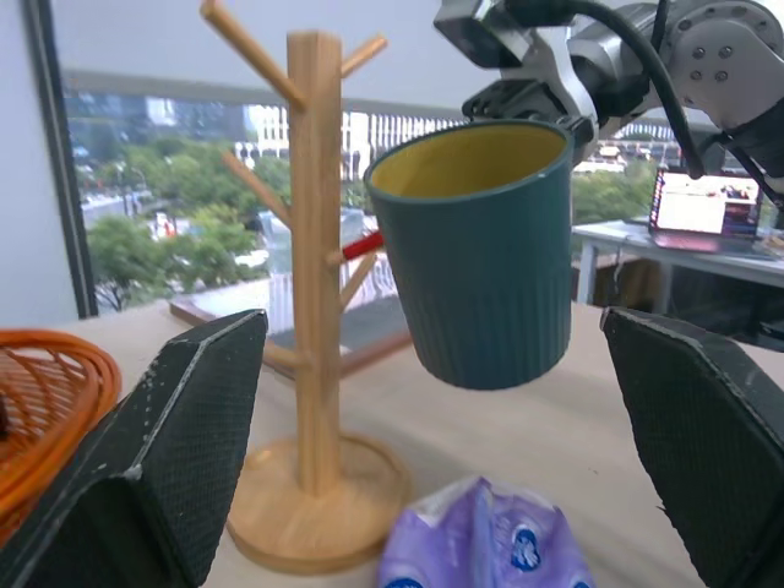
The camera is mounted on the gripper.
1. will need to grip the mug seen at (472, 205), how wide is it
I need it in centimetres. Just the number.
7.7
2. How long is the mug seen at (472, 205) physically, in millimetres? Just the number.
123
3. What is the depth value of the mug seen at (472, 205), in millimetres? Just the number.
173
